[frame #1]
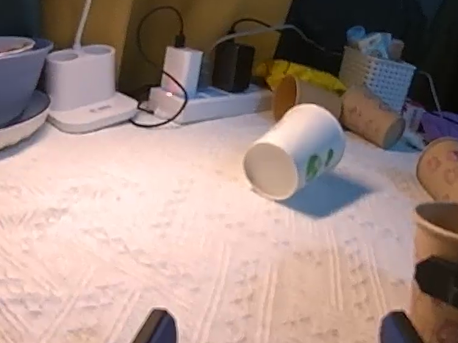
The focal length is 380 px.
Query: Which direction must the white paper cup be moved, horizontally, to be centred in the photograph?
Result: left
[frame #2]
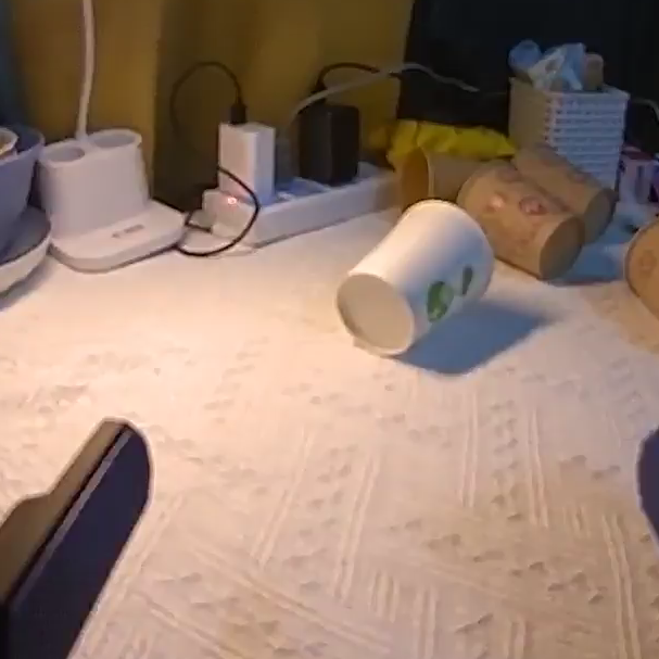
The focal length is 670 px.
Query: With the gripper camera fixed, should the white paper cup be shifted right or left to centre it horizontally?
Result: left
